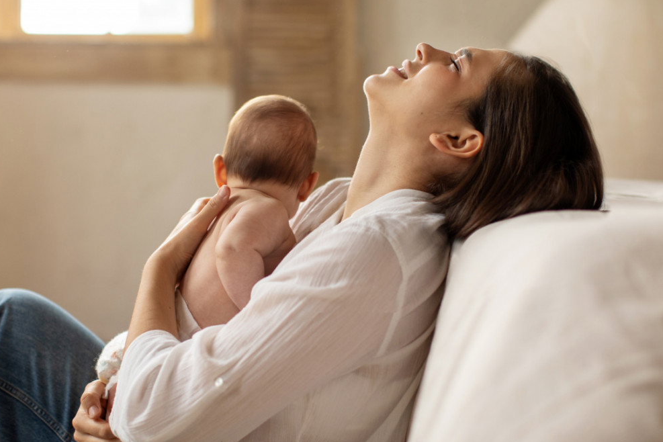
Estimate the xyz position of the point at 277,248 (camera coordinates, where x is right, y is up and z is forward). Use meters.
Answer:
(-0.08, -0.04, 1.05)

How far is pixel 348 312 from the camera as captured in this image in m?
0.66

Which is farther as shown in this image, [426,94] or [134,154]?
[134,154]

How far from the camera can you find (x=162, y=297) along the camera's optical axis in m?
0.89

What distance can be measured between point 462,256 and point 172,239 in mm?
478

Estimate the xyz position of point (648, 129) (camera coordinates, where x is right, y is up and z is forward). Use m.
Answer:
(1.00, 0.29, 2.13)

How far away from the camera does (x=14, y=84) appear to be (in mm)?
2557

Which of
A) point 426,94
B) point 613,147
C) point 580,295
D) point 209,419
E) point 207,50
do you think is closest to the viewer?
point 580,295

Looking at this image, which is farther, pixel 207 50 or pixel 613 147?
pixel 207 50

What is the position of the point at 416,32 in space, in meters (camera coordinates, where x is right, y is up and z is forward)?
(0.34, 0.76, 2.69)

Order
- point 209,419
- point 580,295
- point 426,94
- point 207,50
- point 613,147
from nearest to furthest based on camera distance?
1. point 580,295
2. point 209,419
3. point 426,94
4. point 613,147
5. point 207,50

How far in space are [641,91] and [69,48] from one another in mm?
2038

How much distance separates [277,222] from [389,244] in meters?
0.36

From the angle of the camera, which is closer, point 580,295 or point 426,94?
point 580,295

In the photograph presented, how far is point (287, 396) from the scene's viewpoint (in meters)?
0.67

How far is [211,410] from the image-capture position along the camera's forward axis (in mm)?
665

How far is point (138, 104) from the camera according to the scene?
8.48 feet

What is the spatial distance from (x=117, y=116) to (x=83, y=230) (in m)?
0.46

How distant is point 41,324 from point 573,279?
0.92 m

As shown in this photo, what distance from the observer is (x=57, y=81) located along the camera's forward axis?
2.56 m

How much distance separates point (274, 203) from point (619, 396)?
65cm

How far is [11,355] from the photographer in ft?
3.59

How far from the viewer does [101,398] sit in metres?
0.94
